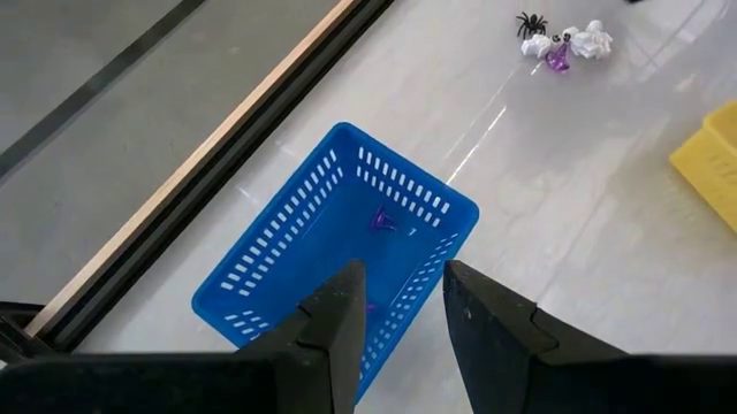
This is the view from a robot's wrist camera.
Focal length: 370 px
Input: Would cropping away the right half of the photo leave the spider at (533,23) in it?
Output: no
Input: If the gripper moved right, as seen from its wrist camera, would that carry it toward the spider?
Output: yes
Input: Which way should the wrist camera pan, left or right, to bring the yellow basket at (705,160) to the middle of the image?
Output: right
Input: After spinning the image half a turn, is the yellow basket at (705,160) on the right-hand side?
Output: no
